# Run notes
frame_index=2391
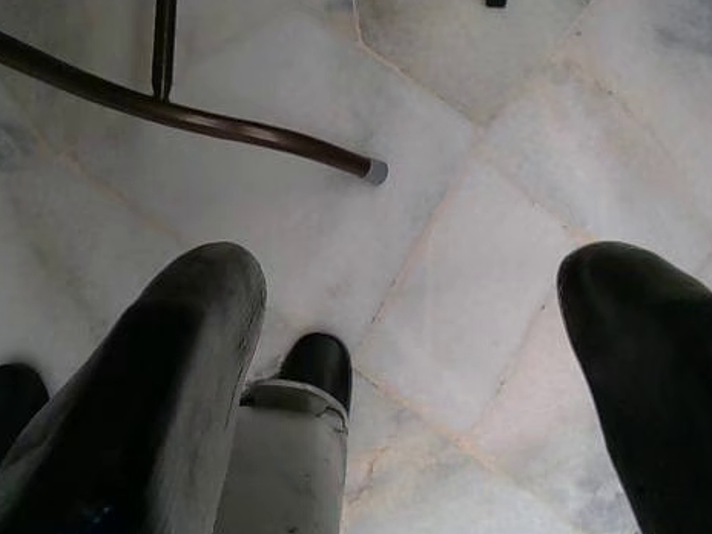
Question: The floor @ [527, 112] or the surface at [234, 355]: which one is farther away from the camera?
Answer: the floor @ [527, 112]

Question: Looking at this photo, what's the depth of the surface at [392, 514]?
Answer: about 63.1 cm

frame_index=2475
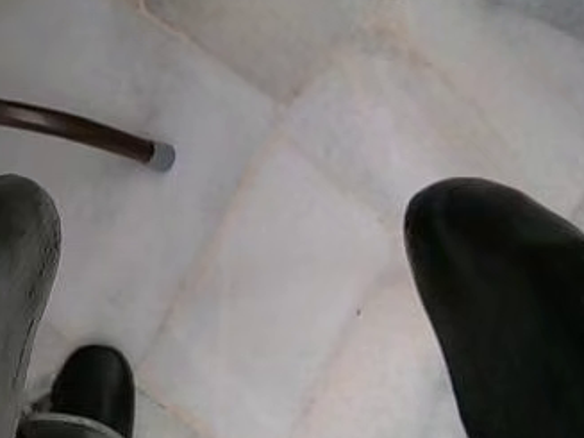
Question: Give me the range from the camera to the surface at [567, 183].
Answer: about 72.3 cm

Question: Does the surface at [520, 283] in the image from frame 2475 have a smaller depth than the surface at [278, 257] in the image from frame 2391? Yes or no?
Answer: yes

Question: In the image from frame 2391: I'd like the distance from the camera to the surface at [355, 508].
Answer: about 63.2 cm

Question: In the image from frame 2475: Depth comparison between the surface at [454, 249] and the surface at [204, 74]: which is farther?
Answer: the surface at [204, 74]

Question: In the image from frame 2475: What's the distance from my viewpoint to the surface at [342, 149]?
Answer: about 68.7 cm

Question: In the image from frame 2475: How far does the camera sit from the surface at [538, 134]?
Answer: about 72.5 cm

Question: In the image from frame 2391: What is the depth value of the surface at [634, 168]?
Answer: about 65.5 cm

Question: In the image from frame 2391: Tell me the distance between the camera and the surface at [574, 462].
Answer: about 63.0 cm

